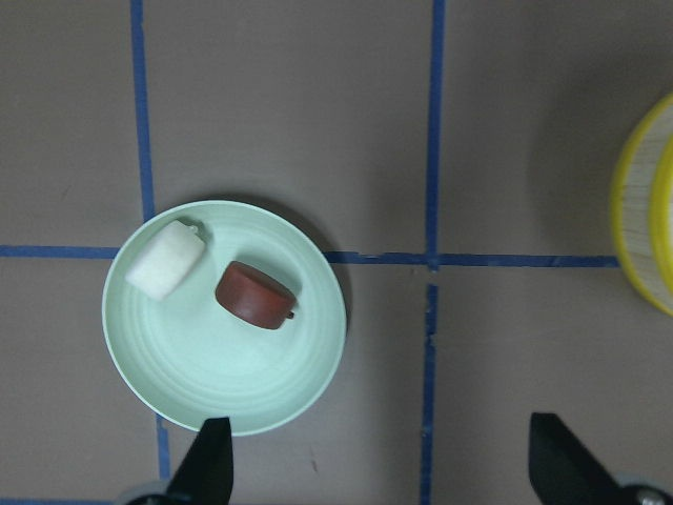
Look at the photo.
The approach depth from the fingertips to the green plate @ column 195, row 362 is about 26.6 cm.
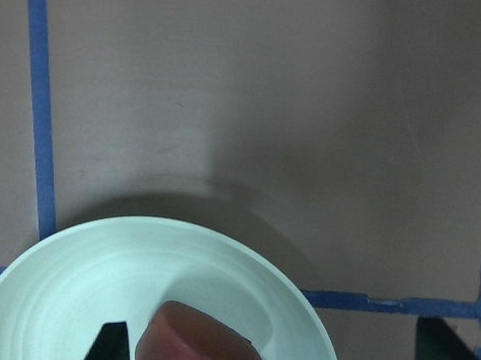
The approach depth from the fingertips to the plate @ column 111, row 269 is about 9.4 cm.
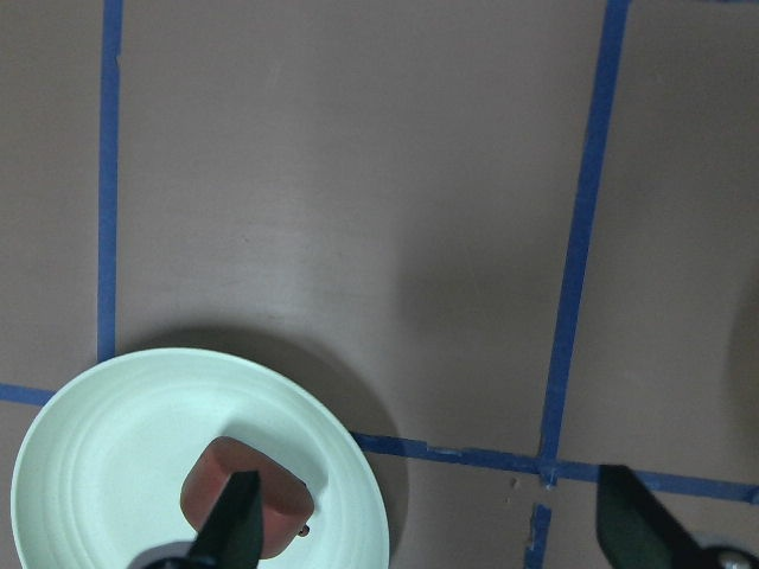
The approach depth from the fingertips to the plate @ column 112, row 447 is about 13.3 cm.
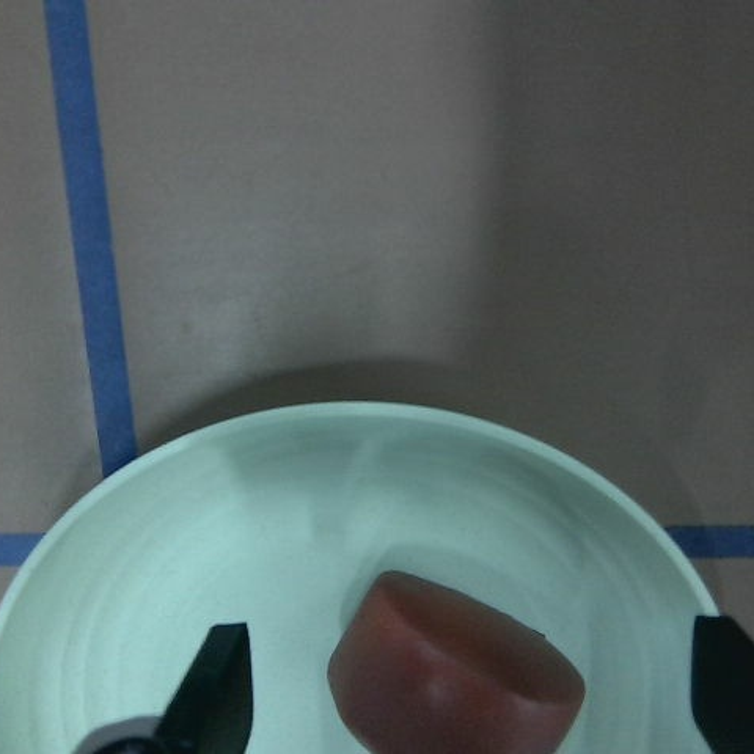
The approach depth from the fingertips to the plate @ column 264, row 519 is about 3.6 cm.
